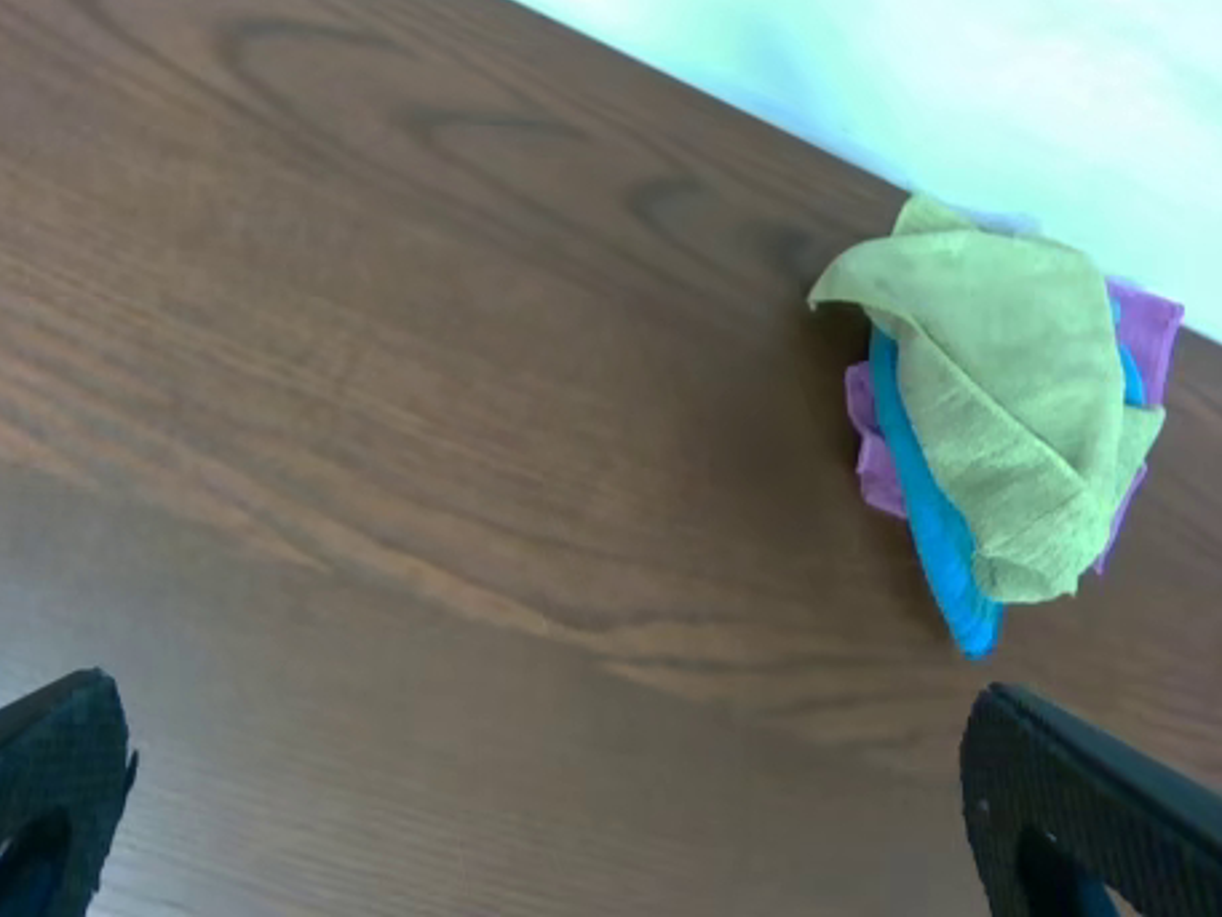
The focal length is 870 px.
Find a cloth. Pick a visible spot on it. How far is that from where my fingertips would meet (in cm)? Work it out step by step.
Where the fingertips would meet: at (533, 749), depth ≈ 9.5 cm
Cloth: at (985, 300), depth ≈ 48.4 cm
Forward = object depth − fingertip depth = 48.4 − 9.5 = 38.9 cm
Right of the fingertips ≈ 25.3 cm
Down from the fingertips ≈ -10.8 cm
Straight-line distance = √(forward² + right² + down²) = √(38.9² + 25.3² + (-10.8)²) = 47.6 cm
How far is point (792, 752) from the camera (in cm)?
45.2
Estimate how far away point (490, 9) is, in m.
0.51
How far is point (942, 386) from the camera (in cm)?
45.7
